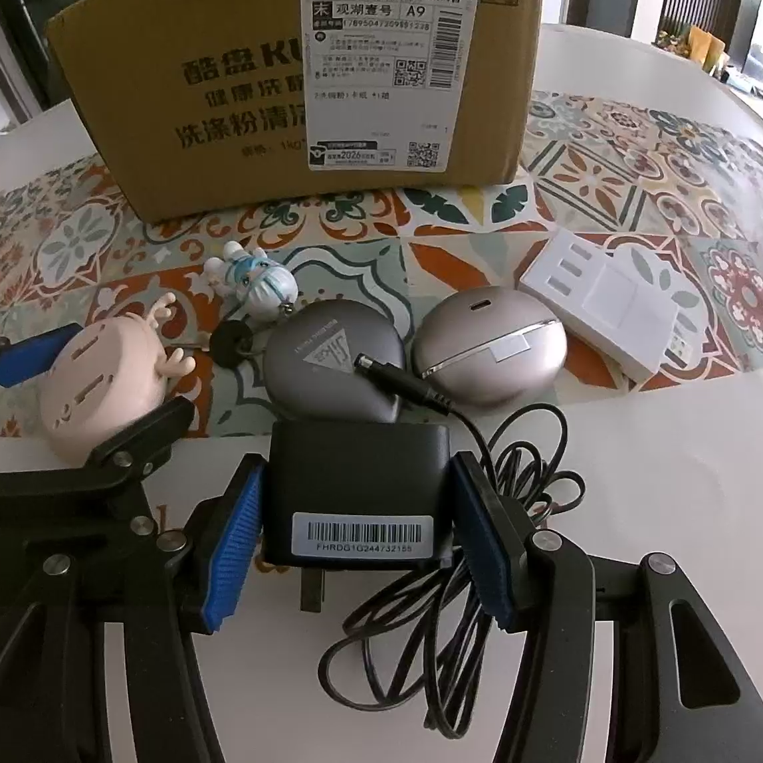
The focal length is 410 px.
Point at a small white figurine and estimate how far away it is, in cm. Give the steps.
Location: (268, 290)
Endpoints: (238, 300), (267, 257)
Apparent size = √((267 - 238)² + (300 - 257)²) = 52 px
True size ≈ 2.3 cm
Distance = focal length · true size / apparent size = 410 · 2.3 / 52 = 18.1 cm
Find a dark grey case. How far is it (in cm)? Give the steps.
Location: (309, 359)
Endpoints: (263, 356), (403, 363)
Apparent size = √((403 - 263)² + (363 - 356)²) = 140 px
True size ≈ 5.2 cm
Distance = focal length · true size / apparent size = 410 · 5.2 / 140 = 15.2 cm
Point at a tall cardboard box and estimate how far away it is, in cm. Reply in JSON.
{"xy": [179, 62], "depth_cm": 13.8}
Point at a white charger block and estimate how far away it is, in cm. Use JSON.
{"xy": [604, 305], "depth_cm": 15.9}
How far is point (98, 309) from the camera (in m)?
0.208
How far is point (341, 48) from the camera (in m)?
0.143
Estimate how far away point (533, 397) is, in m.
0.145
